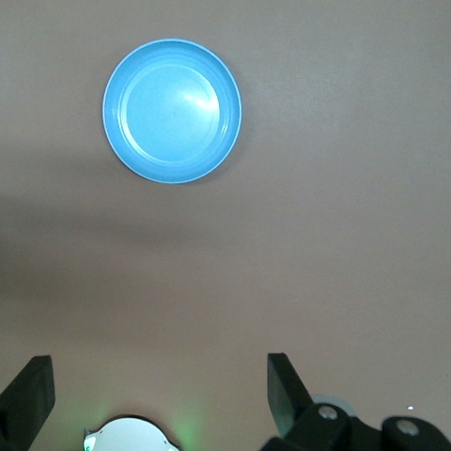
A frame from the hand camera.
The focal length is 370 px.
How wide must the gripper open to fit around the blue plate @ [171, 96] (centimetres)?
20
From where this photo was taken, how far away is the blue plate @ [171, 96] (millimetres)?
524
